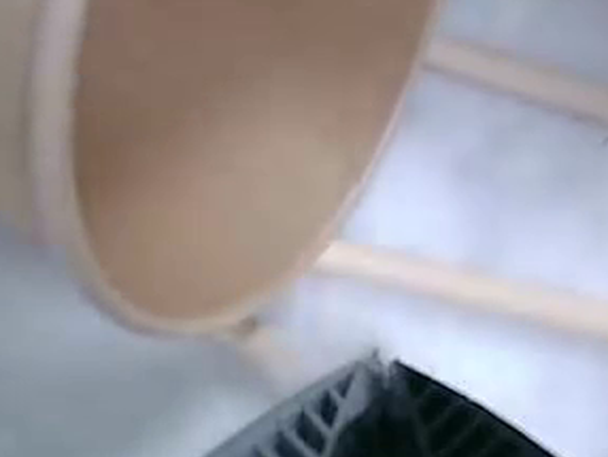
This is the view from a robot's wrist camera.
How far does the surface at [390, 75] lie from the point of view of this shot? Give it in cm. Tell me briefly. -> The depth is 13.9 cm.
camera to the surface at [103, 103] distance pls
Give it in cm. Tell me briefly. -> The depth is 14.5 cm.
Kindly provide the distance between the surface at [353, 275] and the surface at [424, 139]. Give it in cm. Tell me briefly. -> Best guess: 2.3 cm.
Estimate depth: the surface at [558, 260]. Give it in cm. Tell me briefly. -> About 13.6 cm.
